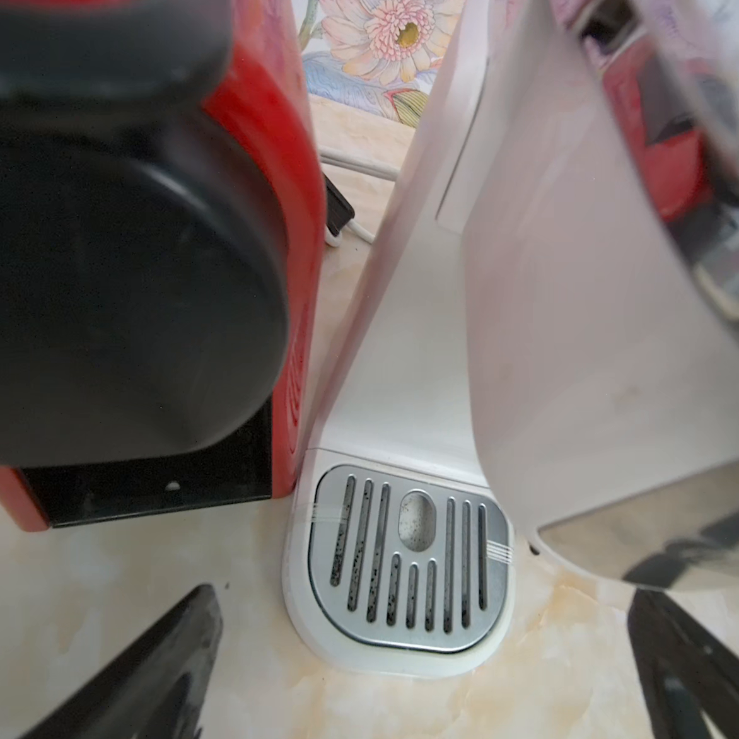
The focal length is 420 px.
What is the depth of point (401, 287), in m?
0.148
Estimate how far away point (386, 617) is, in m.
0.189
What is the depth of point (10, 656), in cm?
15.3
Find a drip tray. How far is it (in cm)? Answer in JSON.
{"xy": [410, 555], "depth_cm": 20.1}
